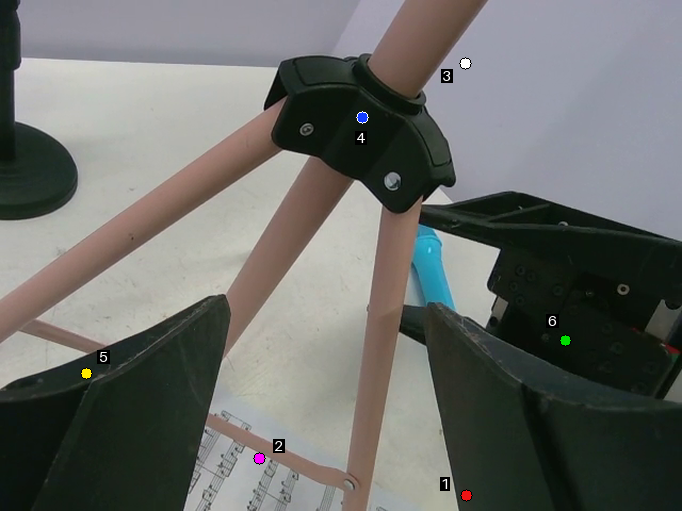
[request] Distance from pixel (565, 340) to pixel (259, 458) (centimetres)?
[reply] 23.7
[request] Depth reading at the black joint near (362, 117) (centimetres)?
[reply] 14.3
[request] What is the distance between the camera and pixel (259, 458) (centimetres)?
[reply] 32.1
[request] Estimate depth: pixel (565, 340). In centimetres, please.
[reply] 20.9
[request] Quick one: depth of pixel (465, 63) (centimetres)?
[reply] 74.0
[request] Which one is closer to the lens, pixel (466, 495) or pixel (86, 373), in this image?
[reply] pixel (86, 373)
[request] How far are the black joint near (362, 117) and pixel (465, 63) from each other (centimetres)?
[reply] 70.3
